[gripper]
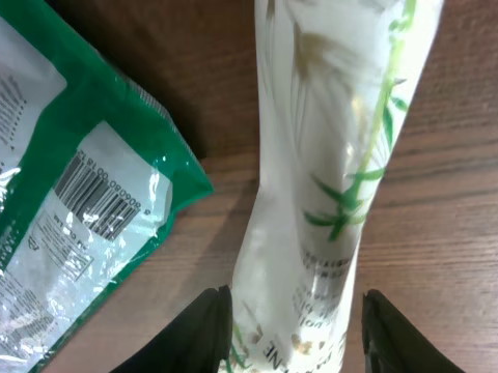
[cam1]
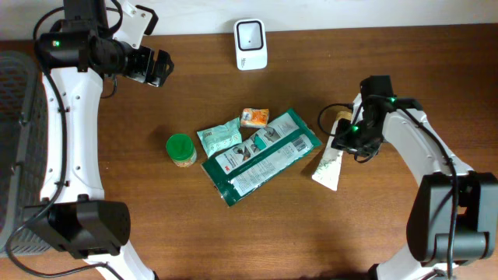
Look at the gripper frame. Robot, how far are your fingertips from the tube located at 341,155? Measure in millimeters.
Roughly 46 mm.
